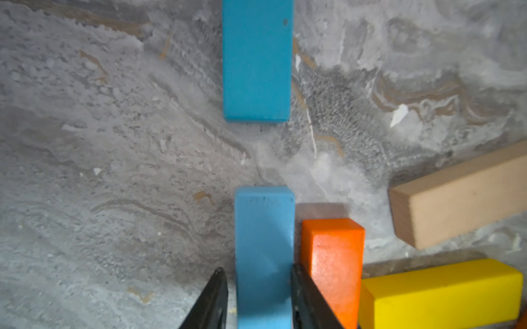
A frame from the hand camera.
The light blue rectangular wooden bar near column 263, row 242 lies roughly 22 mm from the fingertips.
